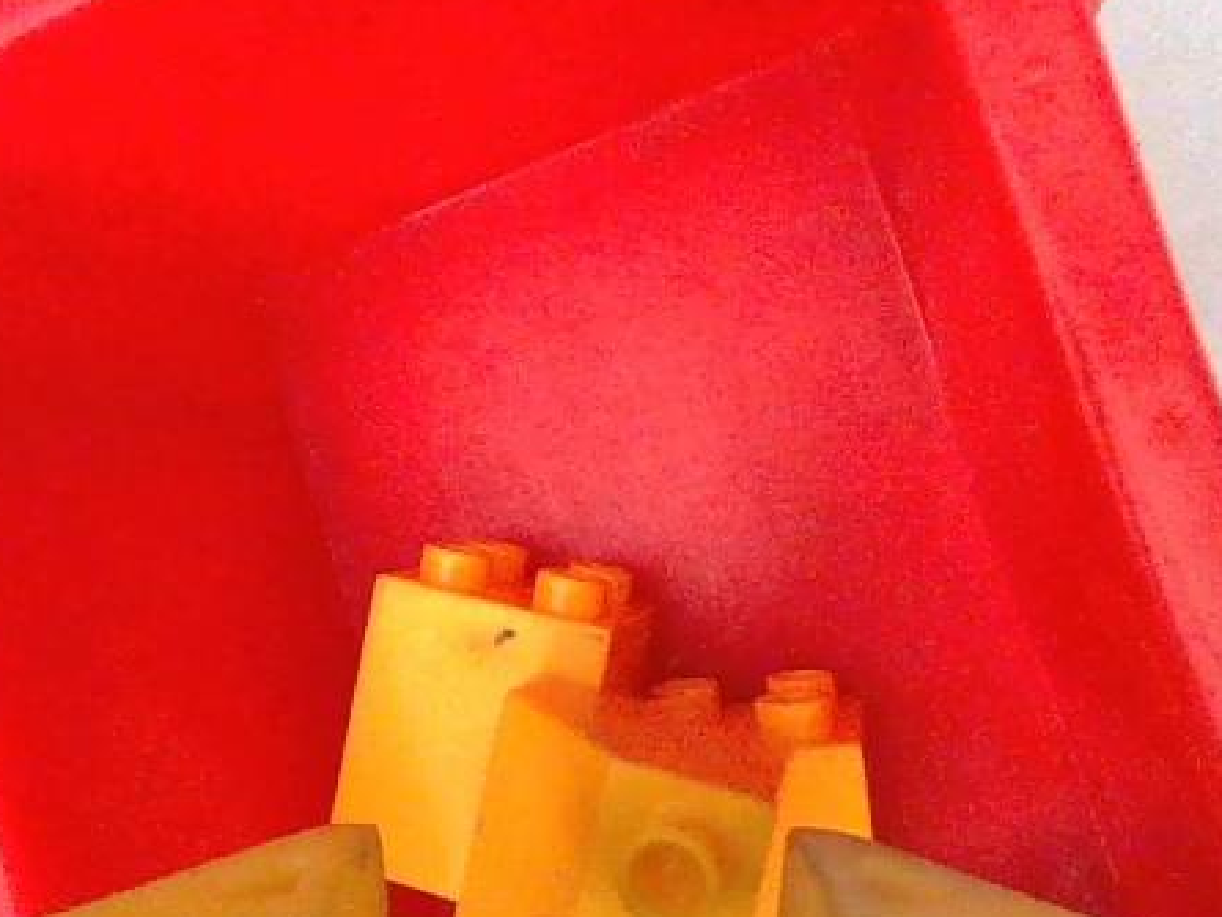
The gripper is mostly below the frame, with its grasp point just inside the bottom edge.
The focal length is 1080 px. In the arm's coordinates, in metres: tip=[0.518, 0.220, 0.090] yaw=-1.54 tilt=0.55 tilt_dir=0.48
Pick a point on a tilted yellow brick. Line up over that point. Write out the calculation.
Tilted yellow brick: pixel (632, 907)
Spot straight below the gripper: (596, 864)
Error right in the image ~ 0.004 m
Error up in the image ~ -0.004 m
Image right, in the arm's axes = (cos(yaw), sin(yaw)) = (cos(-1.54), sin(-1.54)) = (0.031, -1.000)
Image up, in the arm's axes = (-sin(yaw), cos(yaw)) = (1.000, 0.031)
Move = error right * image right + error up * image up = 0.004 * (0.031, -1.000) + (-0.004) * (1.000, 0.031) = (-0.004, -0.004) m
Goal = tip + move = (0.518, 0.220) + (-0.004, -0.004) = (0.514, 0.216) m
Distance to move = sqrt((-0.004)**2 + (-0.004)**2) = 0.006 m
Lined up to begin with (within 0.02 m)? 0.006 < 0.02, so yes
